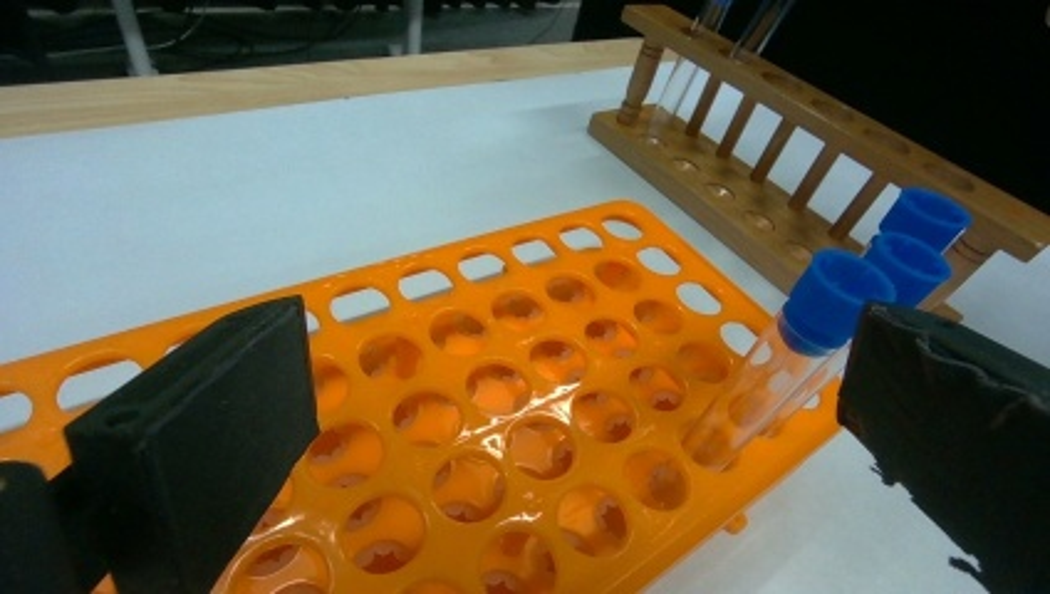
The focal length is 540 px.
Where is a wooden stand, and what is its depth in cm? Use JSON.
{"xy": [763, 221], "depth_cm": 31.5}
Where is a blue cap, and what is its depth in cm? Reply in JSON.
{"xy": [927, 216], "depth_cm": 12.8}
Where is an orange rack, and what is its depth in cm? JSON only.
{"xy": [526, 350], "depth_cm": 16.7}
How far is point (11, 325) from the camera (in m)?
0.194
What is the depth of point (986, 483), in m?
0.062
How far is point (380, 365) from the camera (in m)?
0.161
